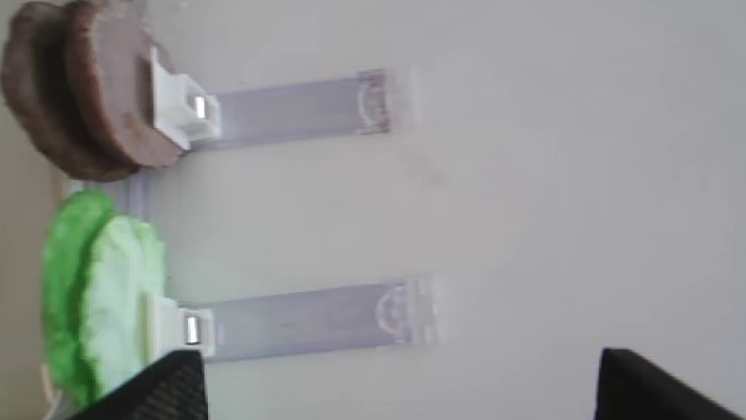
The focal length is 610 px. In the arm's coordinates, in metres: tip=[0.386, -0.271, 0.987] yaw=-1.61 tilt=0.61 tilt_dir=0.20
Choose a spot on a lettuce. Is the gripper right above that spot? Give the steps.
Lettuce: pixel (103, 304)
Where the gripper would land: (459, 393)
Gap right in the image: about -0.138 m
Gap up in the image: about 0.035 m
Image right, in the arm's axes = (cos(yaw), sin(yaw)) = (cos(-1.61), sin(-1.61)) = (-0.039, -0.999)
Image up, in the arm's axes = (-sin(yaw), cos(yaw)) = (0.999, -0.039)
Move = gap right * image right + gap up * image up = -0.138 * (-0.039, -0.999) + 0.035 * (0.999, -0.039) = (0.040, 0.136) m
New position = tip + move = (0.386, -0.271) + (0.040, 0.136) = (0.426, -0.135) m
Length of the move = sqrt(0.040^2 + 0.136^2) = 0.142 m
Lined up (within 0.02 m)? 0.142 >= 0.02, so no
